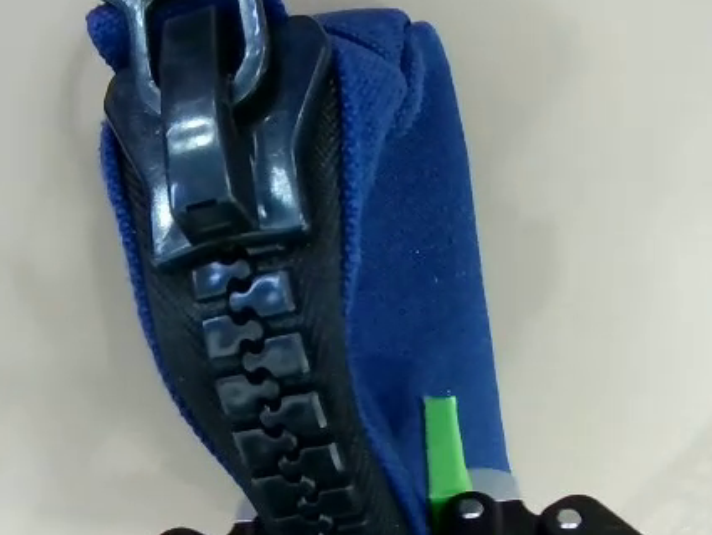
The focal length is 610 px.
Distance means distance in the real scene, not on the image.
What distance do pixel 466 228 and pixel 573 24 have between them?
0.065 meters

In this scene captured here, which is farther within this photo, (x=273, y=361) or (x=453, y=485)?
(x=453, y=485)

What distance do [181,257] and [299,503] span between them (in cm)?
3.7

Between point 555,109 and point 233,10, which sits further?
point 555,109

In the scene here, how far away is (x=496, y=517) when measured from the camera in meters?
0.098

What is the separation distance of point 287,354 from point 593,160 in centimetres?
13.0

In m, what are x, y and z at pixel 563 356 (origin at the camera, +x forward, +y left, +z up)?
(0.198, -0.071, -0.030)

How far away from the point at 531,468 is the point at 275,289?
187mm

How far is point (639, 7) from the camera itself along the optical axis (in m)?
0.147

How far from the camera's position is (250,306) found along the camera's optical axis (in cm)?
7.0

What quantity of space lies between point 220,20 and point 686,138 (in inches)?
5.92

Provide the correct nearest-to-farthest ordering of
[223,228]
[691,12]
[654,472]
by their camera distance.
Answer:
[223,228] → [691,12] → [654,472]

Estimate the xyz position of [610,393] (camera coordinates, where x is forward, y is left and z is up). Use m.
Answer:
(0.207, -0.094, -0.046)

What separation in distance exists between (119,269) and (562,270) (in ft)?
0.444

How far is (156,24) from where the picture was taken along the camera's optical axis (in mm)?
73

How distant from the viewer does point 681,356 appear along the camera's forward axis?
0.203m

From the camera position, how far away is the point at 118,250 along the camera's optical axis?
170 millimetres

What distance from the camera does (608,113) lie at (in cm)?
16.1

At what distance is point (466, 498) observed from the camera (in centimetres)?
10.3

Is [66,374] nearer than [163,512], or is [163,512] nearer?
[66,374]

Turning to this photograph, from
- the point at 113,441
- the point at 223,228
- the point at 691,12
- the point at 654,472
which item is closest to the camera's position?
the point at 223,228

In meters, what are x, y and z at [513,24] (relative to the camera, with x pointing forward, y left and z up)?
(0.148, -0.042, 0.064)

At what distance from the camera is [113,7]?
2.95 inches
